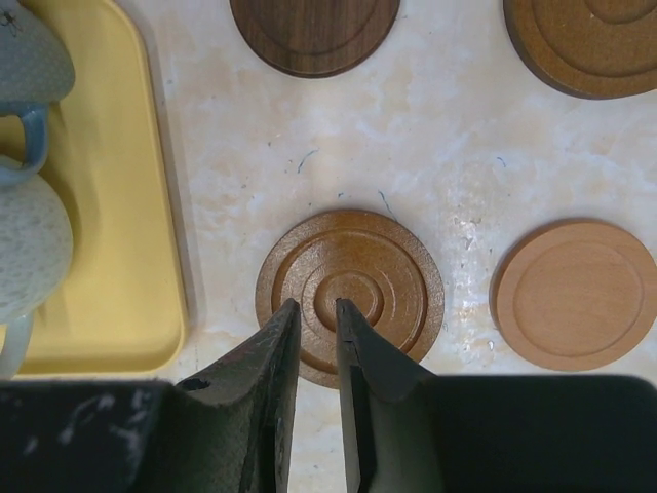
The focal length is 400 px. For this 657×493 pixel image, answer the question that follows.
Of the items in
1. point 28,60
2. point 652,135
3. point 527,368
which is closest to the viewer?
point 28,60

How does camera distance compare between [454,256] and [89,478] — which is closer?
[89,478]

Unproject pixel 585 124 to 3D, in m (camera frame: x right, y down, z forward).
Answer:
(0.137, -0.067, 0.211)

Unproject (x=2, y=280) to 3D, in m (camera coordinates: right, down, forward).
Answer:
(-0.153, 0.014, 0.186)

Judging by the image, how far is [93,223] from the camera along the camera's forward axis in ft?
0.809

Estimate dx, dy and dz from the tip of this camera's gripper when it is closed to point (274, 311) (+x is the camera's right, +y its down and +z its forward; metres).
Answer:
(-0.029, 0.017, 0.095)

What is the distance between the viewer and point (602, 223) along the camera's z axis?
218 mm

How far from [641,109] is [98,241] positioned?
31.7 centimetres

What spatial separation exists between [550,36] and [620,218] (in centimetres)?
10.5

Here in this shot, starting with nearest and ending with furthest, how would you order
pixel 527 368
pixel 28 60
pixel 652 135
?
pixel 28 60 → pixel 652 135 → pixel 527 368

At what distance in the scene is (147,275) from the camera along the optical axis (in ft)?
0.822

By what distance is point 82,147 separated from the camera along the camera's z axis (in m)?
0.236

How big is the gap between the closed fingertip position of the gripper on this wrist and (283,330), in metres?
0.040

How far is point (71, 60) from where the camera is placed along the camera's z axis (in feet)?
0.736

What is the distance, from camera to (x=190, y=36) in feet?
0.720

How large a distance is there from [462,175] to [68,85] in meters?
0.226

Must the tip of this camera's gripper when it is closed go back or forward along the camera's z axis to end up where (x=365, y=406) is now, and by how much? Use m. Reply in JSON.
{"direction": "back", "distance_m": 0.075}

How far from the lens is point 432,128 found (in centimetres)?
21.9

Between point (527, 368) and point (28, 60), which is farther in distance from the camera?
point (527, 368)

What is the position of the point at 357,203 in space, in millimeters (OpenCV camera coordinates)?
(17, -26, 232)

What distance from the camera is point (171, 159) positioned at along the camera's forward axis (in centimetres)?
23.6

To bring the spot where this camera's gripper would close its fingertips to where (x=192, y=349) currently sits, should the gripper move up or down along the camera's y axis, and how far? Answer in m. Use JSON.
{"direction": "down", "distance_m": 0.045}

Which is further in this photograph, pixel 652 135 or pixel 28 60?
pixel 652 135

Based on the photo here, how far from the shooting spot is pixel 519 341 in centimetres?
23.4

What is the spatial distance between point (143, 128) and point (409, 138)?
15.2cm

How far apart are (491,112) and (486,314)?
0.379ft

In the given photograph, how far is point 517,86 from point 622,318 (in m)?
0.144
